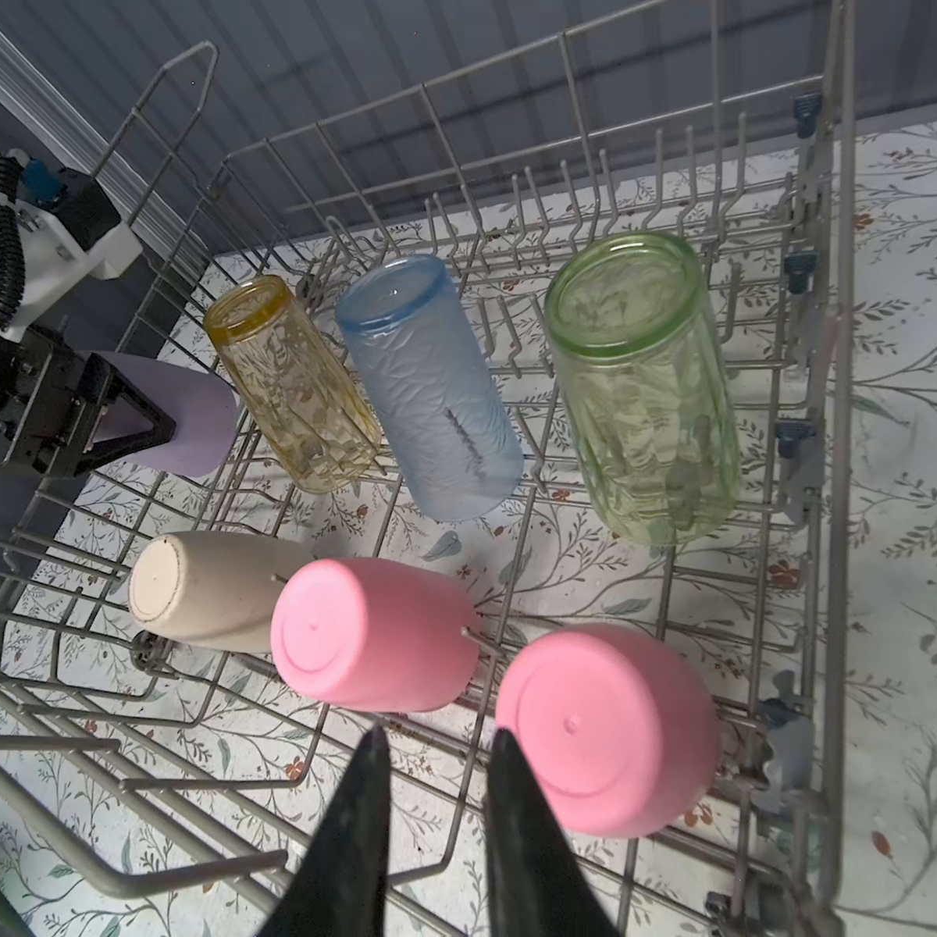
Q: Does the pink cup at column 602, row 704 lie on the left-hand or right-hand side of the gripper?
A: Right.
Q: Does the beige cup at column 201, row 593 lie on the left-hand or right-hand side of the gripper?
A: Left.
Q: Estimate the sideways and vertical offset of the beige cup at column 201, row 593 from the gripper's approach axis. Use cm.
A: 13.9 centimeters to the left / 11.1 centimeters down.
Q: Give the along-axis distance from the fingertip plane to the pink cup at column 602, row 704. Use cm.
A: 5.9 centimeters.
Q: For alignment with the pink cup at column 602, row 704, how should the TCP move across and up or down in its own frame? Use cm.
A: 5.2 centimeters to the right / 5.7 centimeters down.
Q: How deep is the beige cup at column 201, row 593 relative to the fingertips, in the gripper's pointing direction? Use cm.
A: 17.4 centimeters.
